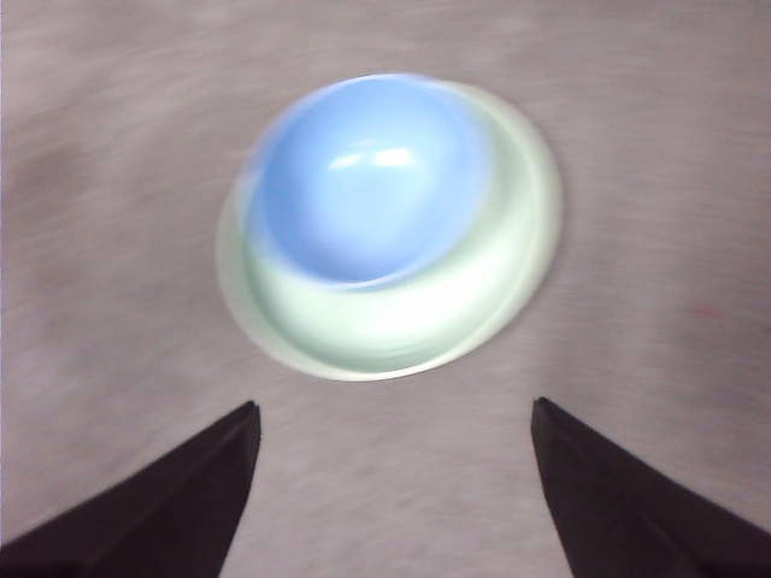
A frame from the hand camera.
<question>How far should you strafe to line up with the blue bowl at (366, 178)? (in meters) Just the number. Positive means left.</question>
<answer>0.020</answer>
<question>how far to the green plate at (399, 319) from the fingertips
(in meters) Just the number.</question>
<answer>0.206</answer>
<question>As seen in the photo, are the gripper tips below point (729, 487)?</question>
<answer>no</answer>
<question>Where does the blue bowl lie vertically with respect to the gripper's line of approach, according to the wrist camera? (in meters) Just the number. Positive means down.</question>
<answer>-0.007</answer>
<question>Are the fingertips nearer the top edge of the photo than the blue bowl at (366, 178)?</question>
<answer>no</answer>
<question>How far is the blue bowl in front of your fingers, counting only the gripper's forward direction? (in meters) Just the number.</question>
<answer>0.268</answer>
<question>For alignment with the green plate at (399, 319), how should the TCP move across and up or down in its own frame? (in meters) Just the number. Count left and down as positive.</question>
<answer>[-0.002, 0.065]</answer>
